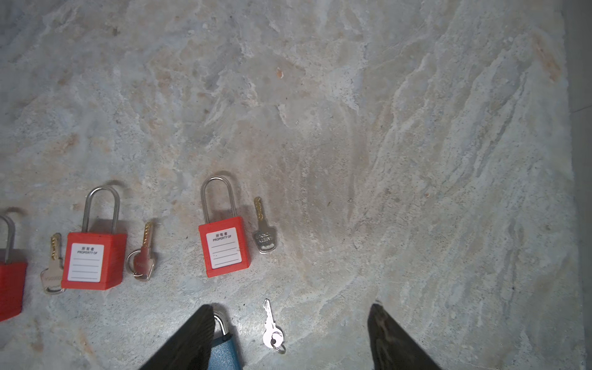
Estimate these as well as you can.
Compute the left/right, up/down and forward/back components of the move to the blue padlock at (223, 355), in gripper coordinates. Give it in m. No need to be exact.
0.05 left, 0.12 down, 0.05 forward
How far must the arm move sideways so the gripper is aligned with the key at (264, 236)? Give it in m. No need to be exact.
0.02 left
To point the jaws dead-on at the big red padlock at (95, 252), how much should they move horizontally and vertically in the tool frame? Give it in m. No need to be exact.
0.17 left, 0.03 down
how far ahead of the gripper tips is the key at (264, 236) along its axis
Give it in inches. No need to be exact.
4
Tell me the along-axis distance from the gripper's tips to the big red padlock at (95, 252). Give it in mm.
85
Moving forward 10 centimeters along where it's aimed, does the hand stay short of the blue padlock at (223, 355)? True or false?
False.
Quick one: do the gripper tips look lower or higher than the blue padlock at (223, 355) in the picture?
Higher.
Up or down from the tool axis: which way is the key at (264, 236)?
down
